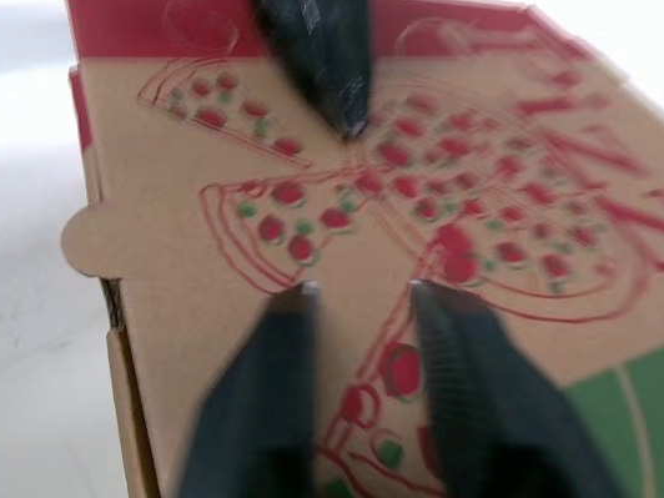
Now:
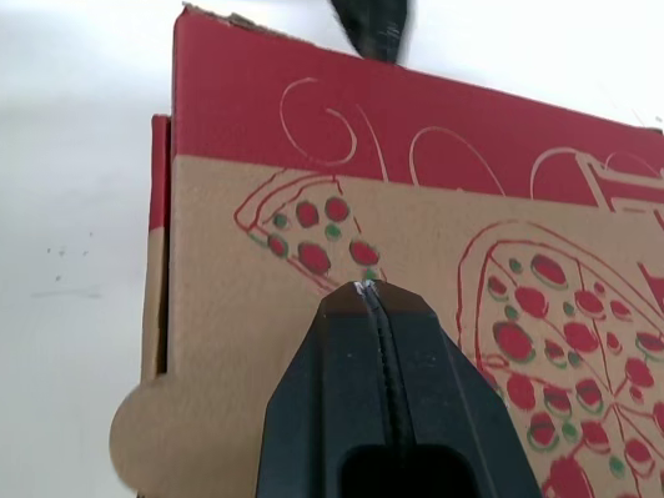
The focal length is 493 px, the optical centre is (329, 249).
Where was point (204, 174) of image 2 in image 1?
[95, 78]
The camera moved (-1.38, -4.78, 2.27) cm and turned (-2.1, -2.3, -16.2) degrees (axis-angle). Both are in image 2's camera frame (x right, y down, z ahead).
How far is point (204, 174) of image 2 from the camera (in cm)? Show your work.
Match in image 1: (95, 78)
Lens distortion: small
With the camera's turn undone = (95, 78) rotated by (2.1, 2.3, 16.2) degrees = (174, 5)
Shift in y = 5 - 174 = -169 px
Pixels from centre = 5 - 249 = -244 px
Depth = (focal length * move down - pixels from centre * move ahead) / shift = (493 * (-4.78) - (-244) * 2.27) / (-169) = (-2356.54 - (-553.88)) / (-169) = -1802.66 / (-169) = 10.7 cm
